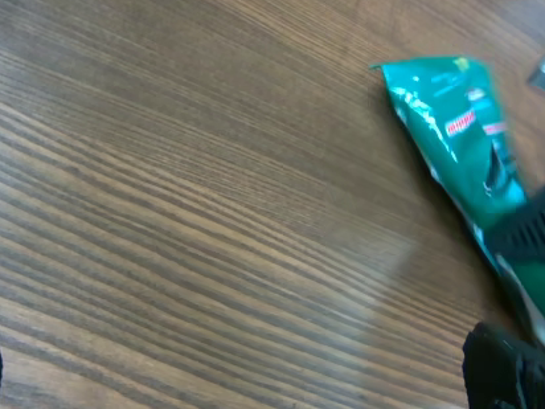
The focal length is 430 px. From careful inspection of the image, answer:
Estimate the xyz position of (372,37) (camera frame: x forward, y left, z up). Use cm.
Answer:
(32.5, -7.4, 12.5)

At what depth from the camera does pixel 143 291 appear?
0.212 metres

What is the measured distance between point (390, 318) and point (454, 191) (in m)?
0.097

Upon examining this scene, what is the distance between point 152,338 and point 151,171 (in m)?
0.086

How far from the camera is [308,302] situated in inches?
9.94

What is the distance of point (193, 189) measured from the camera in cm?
23.6

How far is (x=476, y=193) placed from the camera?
29.8cm

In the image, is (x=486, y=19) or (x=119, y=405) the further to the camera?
(x=486, y=19)

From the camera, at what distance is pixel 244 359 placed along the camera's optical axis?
0.228 metres

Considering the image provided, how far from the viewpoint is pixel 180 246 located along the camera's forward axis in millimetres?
226

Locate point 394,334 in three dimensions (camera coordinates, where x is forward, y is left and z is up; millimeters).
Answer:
(274, -76, -81)

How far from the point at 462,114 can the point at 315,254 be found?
0.144 metres

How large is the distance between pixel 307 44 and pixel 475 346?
249 millimetres

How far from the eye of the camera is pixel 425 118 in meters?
0.291

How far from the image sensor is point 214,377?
0.719 ft

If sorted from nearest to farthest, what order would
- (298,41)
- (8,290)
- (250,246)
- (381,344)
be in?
(8,290)
(250,246)
(381,344)
(298,41)

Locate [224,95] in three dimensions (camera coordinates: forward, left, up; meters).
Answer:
(0.257, 0.030, 0.066)

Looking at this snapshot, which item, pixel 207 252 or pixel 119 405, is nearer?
pixel 119 405

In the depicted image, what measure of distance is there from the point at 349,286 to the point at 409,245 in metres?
0.057

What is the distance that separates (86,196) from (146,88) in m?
0.071

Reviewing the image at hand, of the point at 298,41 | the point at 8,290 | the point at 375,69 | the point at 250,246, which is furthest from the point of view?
the point at 375,69

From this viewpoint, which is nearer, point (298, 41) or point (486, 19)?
point (298, 41)

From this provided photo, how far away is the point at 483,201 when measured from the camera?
11.77 inches
